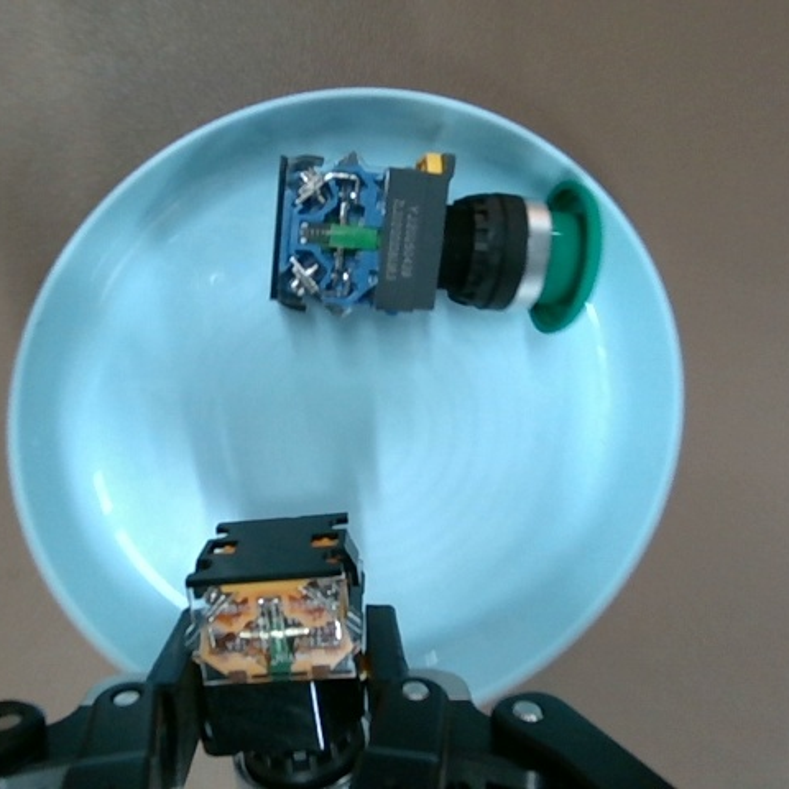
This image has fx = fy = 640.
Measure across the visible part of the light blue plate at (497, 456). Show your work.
Physical size ≈ 18.1 cm
Edges: (19, 359), (681, 414)
Size in the image = √((681 - 19)² + (414 - 359)²) = 664 px
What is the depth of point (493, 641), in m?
0.21
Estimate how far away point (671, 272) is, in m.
0.19
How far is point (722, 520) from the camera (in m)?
0.22
